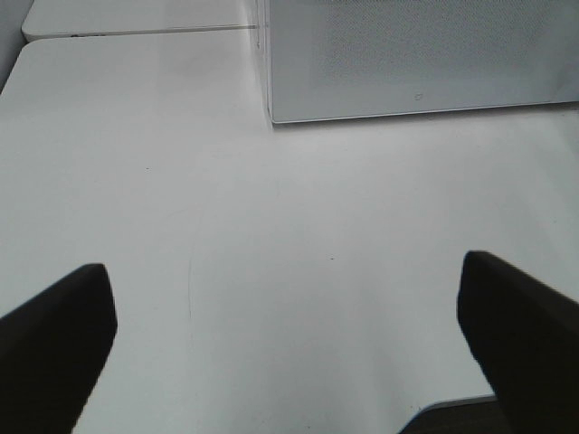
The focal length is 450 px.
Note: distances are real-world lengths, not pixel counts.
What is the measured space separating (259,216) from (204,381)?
0.560 ft

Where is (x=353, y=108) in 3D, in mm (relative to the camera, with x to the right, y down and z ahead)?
(80, -107, 543)

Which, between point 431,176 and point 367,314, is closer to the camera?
point 367,314

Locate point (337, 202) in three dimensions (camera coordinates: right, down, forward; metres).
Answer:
(0.054, 0.005, 0.479)

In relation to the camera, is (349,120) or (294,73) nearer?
(294,73)

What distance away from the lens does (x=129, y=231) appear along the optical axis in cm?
45.5

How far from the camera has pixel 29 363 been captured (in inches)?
3.29

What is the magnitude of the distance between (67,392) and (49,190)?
17.74 inches

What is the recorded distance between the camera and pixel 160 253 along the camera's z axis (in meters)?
0.44

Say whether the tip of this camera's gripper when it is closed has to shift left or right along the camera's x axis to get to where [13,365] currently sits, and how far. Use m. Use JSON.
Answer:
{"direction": "left", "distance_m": 0.048}

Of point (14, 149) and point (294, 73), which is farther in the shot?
point (14, 149)

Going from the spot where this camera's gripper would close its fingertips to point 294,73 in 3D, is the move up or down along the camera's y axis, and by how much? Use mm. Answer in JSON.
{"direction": "up", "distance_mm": 167}

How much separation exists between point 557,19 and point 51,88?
63.0 centimetres

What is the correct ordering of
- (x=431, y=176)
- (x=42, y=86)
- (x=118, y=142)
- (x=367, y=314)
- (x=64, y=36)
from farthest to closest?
(x=64, y=36) → (x=42, y=86) → (x=118, y=142) → (x=431, y=176) → (x=367, y=314)

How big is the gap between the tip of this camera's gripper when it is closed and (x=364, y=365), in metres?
0.27

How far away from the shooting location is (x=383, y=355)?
370 mm

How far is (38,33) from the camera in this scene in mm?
707

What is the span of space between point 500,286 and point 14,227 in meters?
0.48

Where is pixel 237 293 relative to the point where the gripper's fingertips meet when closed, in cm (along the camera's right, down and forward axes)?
(-4.6, 5.6, 28.7)

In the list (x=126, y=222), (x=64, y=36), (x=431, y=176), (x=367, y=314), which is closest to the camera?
(x=367, y=314)

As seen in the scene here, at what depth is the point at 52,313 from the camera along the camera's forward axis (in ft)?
0.30

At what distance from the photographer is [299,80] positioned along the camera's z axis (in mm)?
497

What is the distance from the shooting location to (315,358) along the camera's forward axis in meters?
0.37

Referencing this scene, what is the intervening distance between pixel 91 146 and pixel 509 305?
0.53 meters

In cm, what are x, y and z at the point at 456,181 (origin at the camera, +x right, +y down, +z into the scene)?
(18.7, -1.8, 49.8)

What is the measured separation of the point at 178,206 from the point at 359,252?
0.20m

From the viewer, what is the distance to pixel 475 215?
46.6 centimetres
